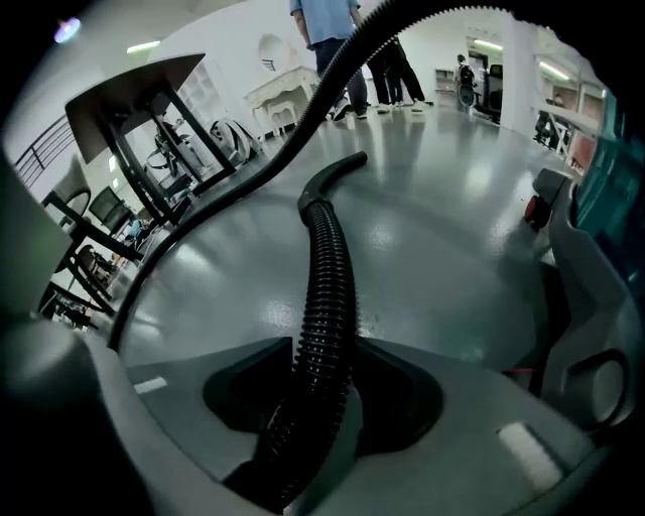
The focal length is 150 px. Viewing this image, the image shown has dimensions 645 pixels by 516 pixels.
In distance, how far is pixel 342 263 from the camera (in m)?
0.123

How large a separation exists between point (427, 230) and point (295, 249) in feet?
0.621

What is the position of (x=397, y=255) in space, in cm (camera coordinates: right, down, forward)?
(9.1, -0.9, 17.2)

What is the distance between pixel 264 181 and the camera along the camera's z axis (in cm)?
37.8

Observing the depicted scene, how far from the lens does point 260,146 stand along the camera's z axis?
1.073 metres

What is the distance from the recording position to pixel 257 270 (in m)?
0.221

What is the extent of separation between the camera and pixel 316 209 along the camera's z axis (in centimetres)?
15.8

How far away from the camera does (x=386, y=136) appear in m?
0.513

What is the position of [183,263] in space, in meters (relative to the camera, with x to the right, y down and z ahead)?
(-0.357, 0.002, 0.316)

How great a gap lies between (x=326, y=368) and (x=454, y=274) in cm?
16.0

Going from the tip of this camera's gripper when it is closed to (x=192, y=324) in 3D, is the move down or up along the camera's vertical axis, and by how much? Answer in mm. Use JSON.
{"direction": "down", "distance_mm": 45}

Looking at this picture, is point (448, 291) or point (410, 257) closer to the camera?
point (448, 291)

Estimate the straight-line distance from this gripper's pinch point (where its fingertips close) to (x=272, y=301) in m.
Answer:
0.092

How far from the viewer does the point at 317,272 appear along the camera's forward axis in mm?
120

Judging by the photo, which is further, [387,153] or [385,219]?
[387,153]

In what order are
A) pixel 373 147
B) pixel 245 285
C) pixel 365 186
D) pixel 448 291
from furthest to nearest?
1. pixel 373 147
2. pixel 365 186
3. pixel 245 285
4. pixel 448 291

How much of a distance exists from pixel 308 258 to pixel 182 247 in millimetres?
460

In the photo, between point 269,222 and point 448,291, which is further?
point 269,222

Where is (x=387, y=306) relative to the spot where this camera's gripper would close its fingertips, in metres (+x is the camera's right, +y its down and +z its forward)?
(0.072, -0.009, 0.035)

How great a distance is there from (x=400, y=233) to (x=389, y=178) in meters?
0.169

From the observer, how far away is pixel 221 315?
0.188 metres

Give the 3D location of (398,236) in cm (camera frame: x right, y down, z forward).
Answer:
(10.1, -3.5, 18.8)

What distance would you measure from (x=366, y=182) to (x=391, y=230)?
0.156 metres

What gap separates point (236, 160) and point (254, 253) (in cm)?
112.6

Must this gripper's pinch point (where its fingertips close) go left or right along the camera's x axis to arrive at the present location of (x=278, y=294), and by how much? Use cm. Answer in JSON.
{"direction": "left", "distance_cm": 4.7}

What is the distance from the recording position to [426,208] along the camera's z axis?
20.5cm

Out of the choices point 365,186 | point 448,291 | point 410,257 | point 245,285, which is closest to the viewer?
point 448,291
